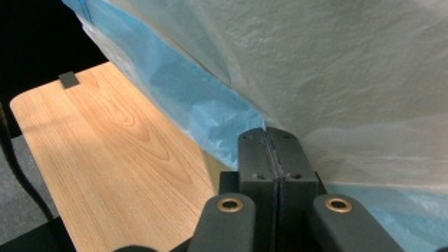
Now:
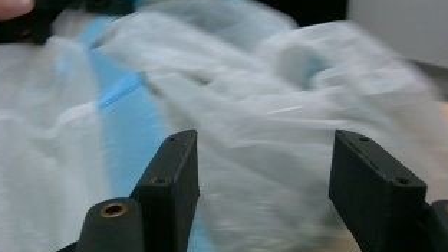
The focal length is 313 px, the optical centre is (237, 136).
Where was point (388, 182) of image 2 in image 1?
on the gripper
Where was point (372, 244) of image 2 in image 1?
on the gripper
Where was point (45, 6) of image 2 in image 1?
out of view
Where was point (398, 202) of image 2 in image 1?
on the gripper
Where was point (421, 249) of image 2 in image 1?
on the gripper
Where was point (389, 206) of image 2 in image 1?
on the gripper
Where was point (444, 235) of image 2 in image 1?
on the gripper
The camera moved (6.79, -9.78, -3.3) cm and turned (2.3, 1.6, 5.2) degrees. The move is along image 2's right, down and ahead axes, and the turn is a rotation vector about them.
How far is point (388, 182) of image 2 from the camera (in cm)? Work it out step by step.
Same point in image 1: it moves with the camera, so can't triangulate
Estimated depth ≈ 6.9 cm
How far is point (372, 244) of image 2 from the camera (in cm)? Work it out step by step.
Same point in image 1: it moves with the camera, so can't triangulate
Estimated depth ≈ 7.6 cm
